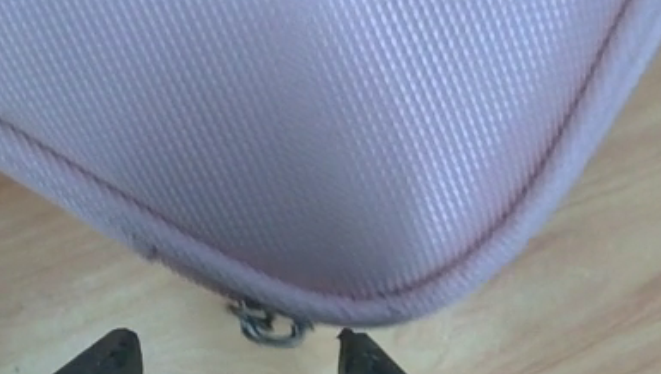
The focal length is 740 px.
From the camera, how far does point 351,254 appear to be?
0.387 ft

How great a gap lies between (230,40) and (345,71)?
0.02 metres

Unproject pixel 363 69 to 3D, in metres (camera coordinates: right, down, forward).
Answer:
(0.004, -0.017, 0.111)

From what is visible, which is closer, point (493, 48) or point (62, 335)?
point (493, 48)

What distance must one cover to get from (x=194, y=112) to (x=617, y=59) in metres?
0.07

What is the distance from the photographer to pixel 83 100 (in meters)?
0.11

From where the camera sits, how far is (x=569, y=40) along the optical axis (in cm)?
11.6

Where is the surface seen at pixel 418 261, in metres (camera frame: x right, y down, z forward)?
(0.014, 0.012, 0.118)

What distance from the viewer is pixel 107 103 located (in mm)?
111

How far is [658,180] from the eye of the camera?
218mm

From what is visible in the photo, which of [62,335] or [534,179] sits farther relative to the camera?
[62,335]

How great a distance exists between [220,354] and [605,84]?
0.13 m

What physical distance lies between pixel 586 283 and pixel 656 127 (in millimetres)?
48

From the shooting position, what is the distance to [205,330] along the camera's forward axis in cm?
21.0

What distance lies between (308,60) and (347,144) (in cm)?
1.4

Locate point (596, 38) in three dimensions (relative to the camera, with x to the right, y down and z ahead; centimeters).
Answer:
(4.0, -2.2, 11.8)

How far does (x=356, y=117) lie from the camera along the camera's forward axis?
11.2 centimetres

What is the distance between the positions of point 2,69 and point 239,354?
12.3 centimetres

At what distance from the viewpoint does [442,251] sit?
0.389ft

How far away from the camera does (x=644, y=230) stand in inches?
8.60
